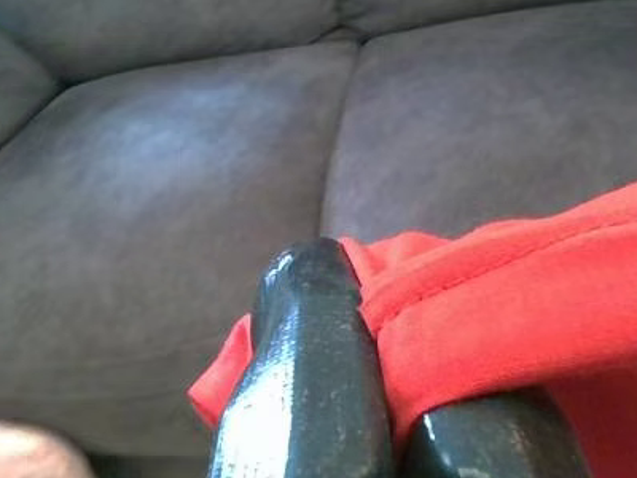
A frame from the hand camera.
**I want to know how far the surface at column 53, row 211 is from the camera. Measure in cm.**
about 67cm

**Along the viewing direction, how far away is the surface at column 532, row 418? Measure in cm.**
about 6cm

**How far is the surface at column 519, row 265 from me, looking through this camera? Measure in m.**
about 0.06m

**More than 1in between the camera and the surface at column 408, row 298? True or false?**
true

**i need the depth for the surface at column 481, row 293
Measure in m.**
about 0.06m

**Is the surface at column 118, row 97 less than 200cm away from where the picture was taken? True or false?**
true

